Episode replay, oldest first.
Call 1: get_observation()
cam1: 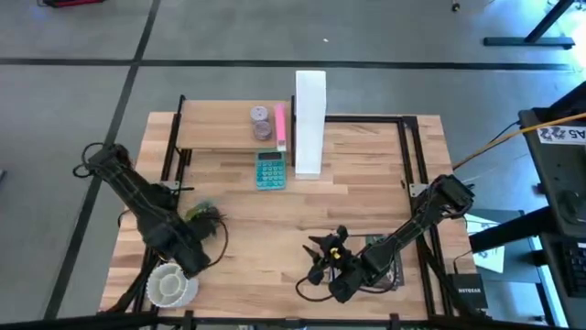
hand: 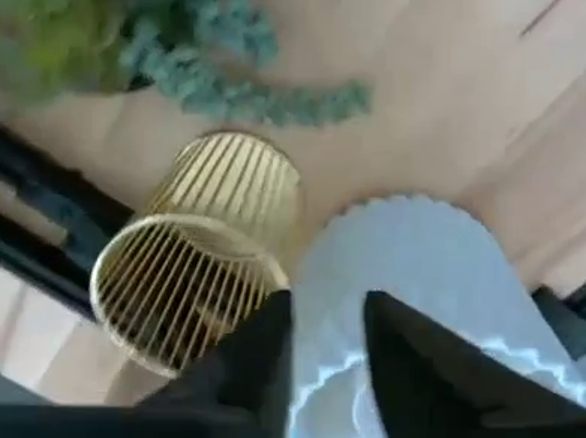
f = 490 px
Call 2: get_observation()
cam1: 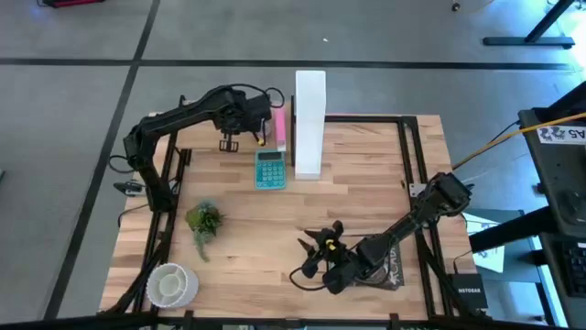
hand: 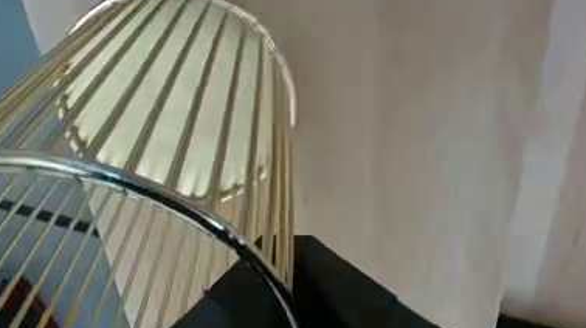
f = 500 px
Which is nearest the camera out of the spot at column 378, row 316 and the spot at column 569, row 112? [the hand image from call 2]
The spot at column 378, row 316
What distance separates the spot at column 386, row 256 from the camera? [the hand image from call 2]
39.3 cm
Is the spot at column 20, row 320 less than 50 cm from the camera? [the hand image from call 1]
Yes
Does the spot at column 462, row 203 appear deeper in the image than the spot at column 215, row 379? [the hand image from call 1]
Yes
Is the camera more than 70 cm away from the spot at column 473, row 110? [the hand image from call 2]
No
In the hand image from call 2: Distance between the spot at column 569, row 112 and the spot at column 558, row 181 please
4.5 cm
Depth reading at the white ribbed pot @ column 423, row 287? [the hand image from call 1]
19.6 cm
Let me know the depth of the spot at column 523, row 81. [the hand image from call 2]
29.1 cm
